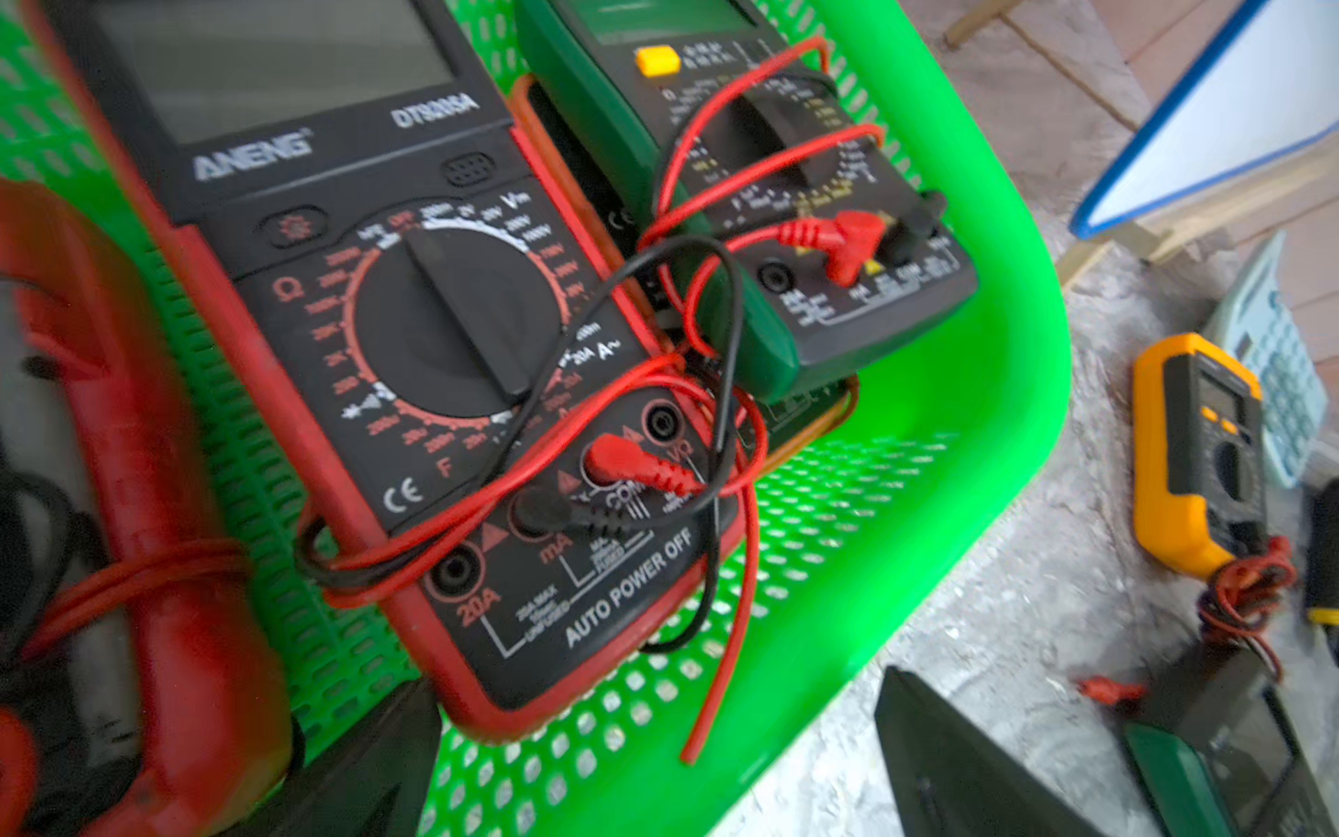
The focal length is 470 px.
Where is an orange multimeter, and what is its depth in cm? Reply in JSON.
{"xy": [1197, 393], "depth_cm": 28.5}
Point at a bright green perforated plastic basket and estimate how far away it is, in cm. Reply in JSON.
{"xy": [881, 503], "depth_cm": 13.6}
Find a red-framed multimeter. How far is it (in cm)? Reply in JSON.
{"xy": [383, 257], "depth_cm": 9.9}
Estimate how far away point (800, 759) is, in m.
0.194
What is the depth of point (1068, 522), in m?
0.271
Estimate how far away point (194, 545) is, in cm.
11.5
